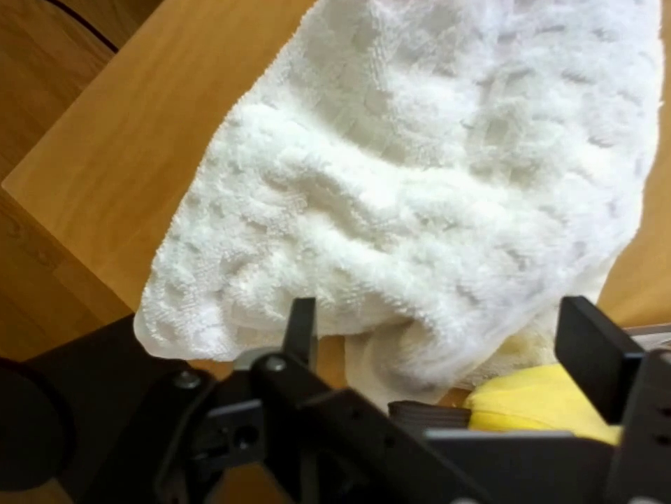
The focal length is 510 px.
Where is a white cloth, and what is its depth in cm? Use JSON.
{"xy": [417, 187], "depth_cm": 18.7}
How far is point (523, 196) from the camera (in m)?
0.17
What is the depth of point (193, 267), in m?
0.23
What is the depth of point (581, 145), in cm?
17.3
